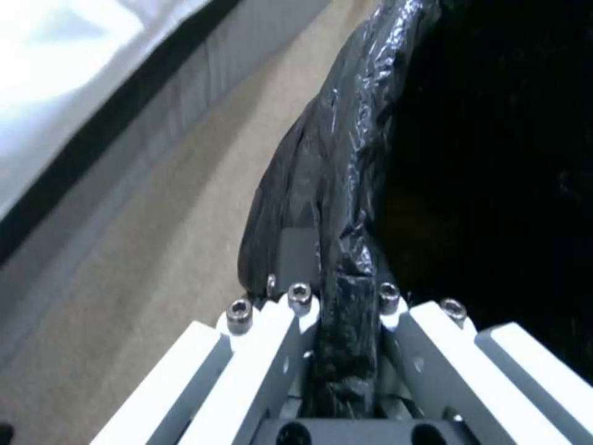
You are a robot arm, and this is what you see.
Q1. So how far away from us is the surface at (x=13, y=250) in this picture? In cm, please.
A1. 39.4 cm

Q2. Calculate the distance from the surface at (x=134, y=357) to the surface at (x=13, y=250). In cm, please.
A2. 19.8 cm

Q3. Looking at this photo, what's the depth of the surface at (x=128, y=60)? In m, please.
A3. 0.325 m

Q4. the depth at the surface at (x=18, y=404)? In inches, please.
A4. 17.3 in

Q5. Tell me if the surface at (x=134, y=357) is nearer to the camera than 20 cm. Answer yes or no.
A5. no

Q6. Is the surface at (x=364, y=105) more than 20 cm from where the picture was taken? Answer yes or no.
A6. no

